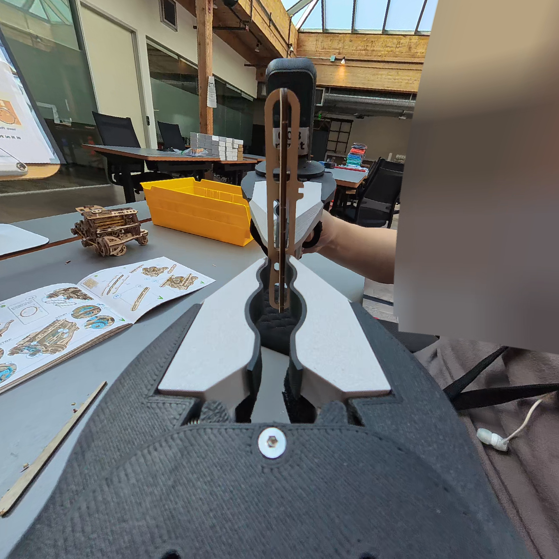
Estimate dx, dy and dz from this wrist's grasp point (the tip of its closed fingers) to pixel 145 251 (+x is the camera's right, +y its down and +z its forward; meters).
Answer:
(-0.273, -0.042, 0.327)

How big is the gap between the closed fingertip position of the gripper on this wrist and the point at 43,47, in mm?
5196

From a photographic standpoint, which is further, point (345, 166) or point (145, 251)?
point (345, 166)

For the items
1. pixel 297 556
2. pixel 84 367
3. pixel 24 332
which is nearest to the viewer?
pixel 297 556

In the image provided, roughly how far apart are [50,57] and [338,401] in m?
5.300

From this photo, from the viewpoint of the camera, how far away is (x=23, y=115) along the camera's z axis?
393mm

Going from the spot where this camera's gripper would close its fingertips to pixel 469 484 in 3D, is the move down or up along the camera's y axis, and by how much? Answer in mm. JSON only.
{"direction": "down", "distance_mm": 56}

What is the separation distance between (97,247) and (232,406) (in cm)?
44.4

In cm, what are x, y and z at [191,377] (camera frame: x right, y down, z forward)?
(-2.6, 2.8, 6.8)

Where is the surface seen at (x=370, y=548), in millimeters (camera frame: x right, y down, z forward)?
(15, 43, 38)

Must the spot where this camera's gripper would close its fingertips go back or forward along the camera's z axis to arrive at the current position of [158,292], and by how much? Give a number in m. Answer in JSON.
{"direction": "forward", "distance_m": 0.201}

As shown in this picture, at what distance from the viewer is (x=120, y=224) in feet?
1.470

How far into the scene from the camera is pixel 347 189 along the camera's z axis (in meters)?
1.634

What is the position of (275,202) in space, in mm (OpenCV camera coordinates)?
(-3, -56, 172)

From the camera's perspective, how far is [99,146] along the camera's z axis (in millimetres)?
2185

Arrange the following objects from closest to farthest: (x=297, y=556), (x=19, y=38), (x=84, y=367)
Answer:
(x=297, y=556), (x=84, y=367), (x=19, y=38)

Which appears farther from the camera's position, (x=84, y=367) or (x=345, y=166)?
(x=345, y=166)

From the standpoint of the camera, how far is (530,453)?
0.583 ft

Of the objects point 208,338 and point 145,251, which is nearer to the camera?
point 208,338

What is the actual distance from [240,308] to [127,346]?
0.813 feet

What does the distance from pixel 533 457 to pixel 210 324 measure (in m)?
0.260

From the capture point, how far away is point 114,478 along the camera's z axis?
45mm

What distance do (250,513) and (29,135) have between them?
0.621 metres

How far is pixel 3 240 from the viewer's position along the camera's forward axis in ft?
1.420

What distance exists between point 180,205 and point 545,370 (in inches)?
25.08

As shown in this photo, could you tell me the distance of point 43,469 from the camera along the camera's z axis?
0.550ft

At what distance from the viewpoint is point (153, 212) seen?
59.5 cm
